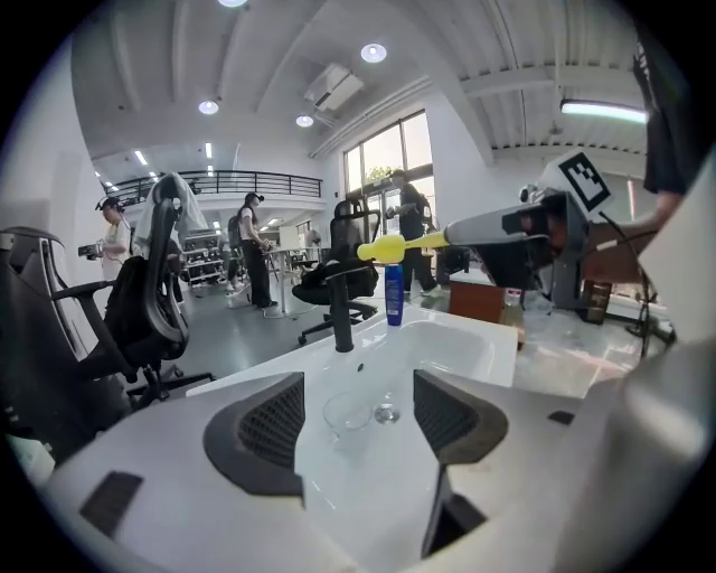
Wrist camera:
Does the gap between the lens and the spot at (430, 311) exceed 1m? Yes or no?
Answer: No
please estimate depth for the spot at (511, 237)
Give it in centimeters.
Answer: Approximately 12.4cm.
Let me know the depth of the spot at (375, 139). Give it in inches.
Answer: 159.1in or so.
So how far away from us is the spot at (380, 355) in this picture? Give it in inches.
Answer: 15.8in or so.
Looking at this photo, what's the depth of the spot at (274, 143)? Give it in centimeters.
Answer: That's 415.9cm.
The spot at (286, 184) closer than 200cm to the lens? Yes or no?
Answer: No
